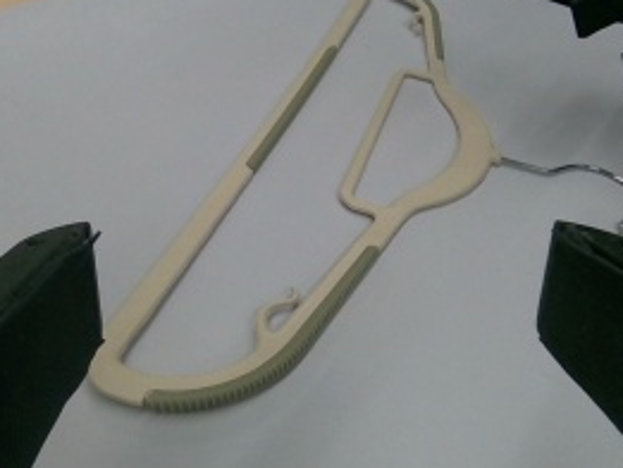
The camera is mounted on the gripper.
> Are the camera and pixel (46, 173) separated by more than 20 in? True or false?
false
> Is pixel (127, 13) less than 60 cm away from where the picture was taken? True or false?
true
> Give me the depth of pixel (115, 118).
around 29.0 cm
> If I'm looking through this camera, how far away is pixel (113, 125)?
around 28.6 cm
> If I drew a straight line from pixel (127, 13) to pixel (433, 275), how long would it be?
around 30.5 cm
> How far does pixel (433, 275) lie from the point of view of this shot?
around 24.0 cm
